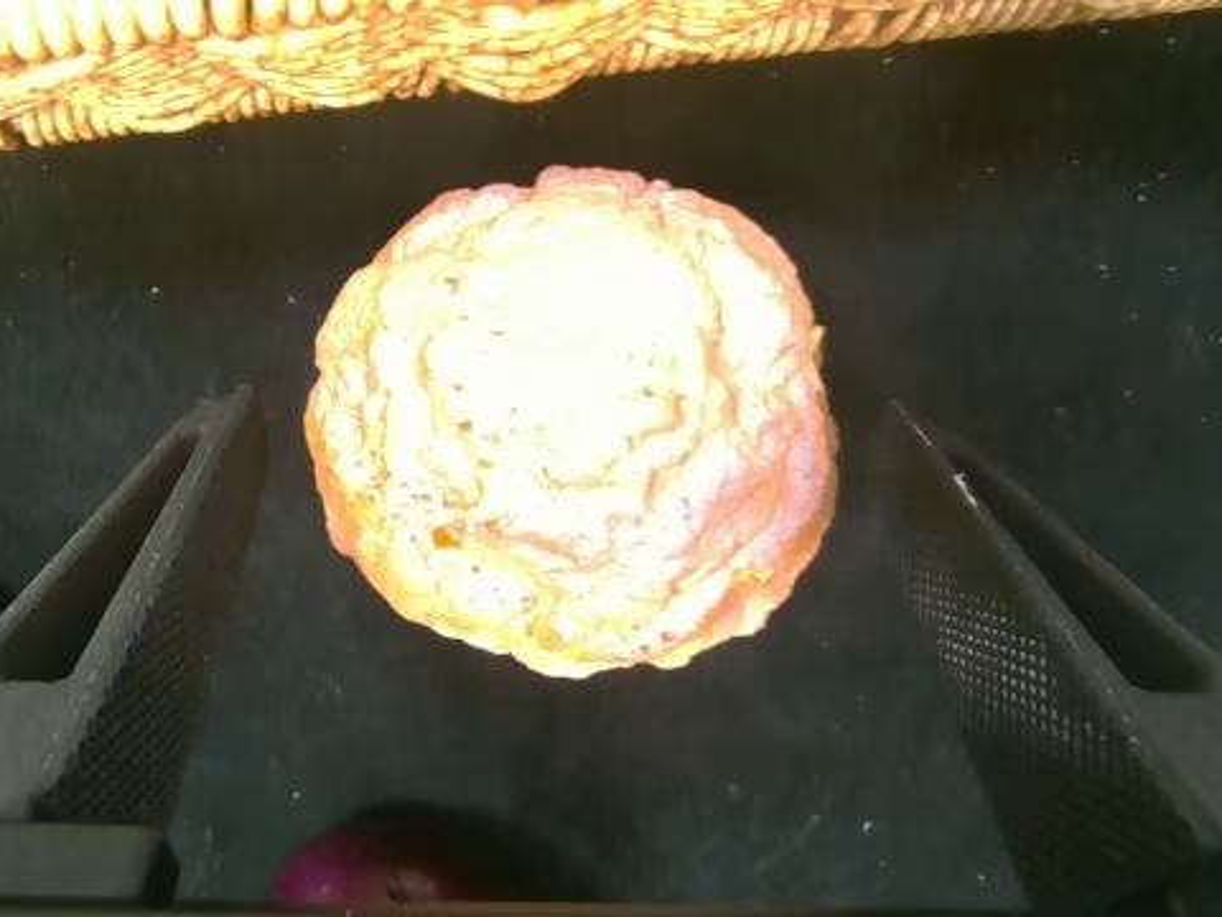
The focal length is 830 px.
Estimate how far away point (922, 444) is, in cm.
11.1
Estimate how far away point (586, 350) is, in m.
0.092
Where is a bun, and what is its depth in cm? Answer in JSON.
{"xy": [568, 416], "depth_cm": 9.2}
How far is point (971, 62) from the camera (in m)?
0.130
